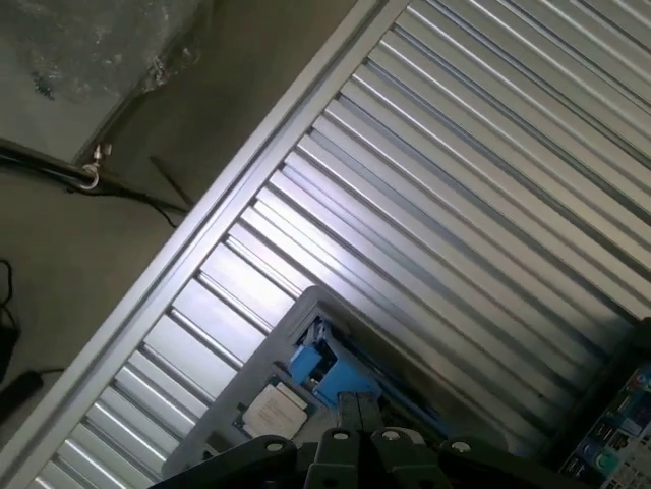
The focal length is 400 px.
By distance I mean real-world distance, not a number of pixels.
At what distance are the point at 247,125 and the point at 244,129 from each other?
0.015 m

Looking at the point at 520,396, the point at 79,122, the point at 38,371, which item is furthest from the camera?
the point at 38,371

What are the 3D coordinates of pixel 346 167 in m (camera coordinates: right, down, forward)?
(0.019, -0.071, 0.350)

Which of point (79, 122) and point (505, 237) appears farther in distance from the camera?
point (79, 122)

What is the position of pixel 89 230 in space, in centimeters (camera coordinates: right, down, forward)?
(-71.5, -5.6, 120.5)

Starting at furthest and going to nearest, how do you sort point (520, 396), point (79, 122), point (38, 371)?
point (38, 371) → point (79, 122) → point (520, 396)

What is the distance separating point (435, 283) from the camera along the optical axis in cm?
34.3

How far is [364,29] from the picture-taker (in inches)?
14.16

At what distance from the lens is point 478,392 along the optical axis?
1.109ft

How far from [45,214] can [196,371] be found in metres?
1.164

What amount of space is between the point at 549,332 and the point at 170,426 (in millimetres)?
335

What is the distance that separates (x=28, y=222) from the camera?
121.2 cm

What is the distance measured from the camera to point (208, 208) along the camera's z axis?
0.350m

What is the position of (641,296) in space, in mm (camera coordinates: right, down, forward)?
(271, 41, 339)

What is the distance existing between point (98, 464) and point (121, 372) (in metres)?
0.081

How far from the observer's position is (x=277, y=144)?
0.353m

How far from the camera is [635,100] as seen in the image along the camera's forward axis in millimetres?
348

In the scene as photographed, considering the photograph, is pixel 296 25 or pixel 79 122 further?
pixel 296 25

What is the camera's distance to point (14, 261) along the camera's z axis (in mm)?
1206

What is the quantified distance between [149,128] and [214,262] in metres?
1.040

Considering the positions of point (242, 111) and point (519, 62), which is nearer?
point (519, 62)

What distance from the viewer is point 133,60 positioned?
1.064 m

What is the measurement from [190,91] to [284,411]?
114.8 cm
